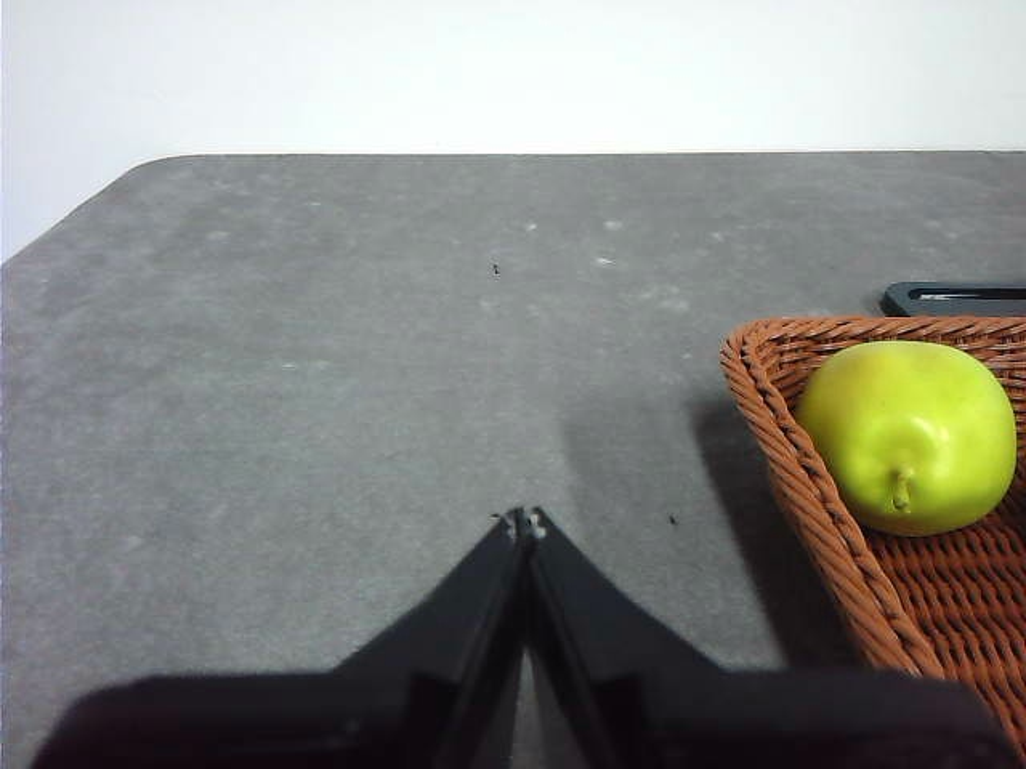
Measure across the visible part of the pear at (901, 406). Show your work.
Actual size ~ 7.1 cm
Opposite edges: (862, 343), (972, 522)
Apparent size = sqrt((972 - 862)**2 + (522 - 343)**2) = 210 px
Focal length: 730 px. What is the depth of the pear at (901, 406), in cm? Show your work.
Depth = focal length * actual size / apparent size = 730 * 7.1 / 210 = 24.7 cm
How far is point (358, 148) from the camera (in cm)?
72.5
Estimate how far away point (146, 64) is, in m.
0.672
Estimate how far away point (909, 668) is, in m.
0.175
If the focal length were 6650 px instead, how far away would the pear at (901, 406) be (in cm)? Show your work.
Depth = focal length * actual size / apparent size = 6650 * 7.1 / 210 = 224.8 cm
